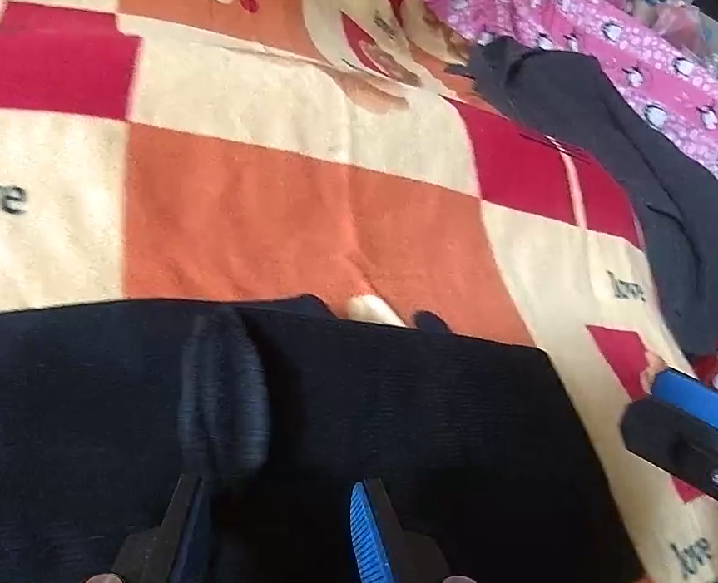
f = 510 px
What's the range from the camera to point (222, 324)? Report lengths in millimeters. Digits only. 147
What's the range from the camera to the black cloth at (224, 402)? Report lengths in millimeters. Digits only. 139
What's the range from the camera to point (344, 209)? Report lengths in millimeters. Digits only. 307
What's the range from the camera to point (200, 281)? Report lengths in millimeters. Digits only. 230
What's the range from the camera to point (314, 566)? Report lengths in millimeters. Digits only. 123
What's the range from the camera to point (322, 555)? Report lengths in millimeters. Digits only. 126
